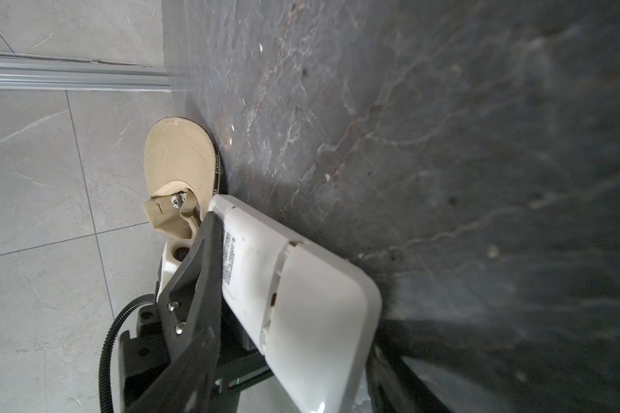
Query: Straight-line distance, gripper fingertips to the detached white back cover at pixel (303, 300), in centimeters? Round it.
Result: The detached white back cover at pixel (303, 300) sits 2 cm from the gripper's fingertips.
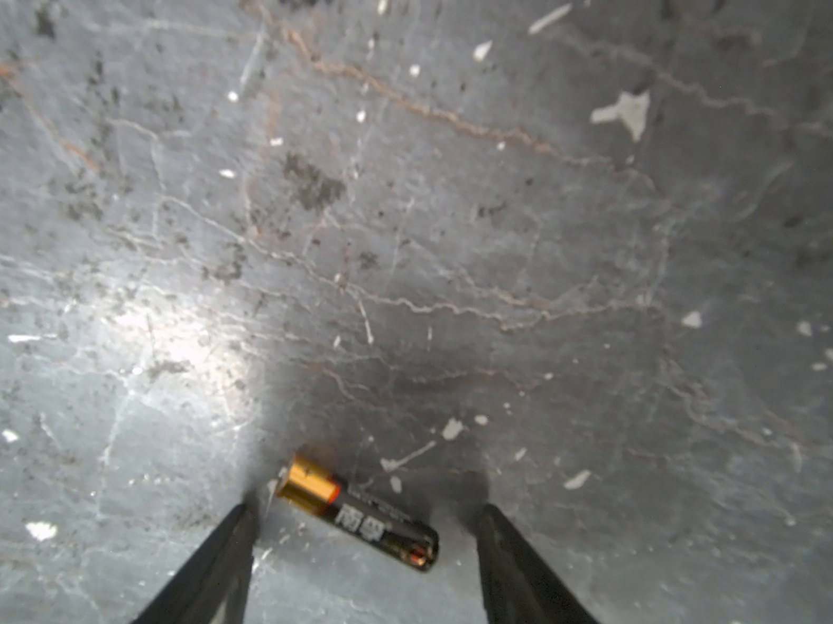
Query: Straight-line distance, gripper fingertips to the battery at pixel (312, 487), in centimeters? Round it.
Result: The battery at pixel (312, 487) sits 2 cm from the gripper's fingertips.
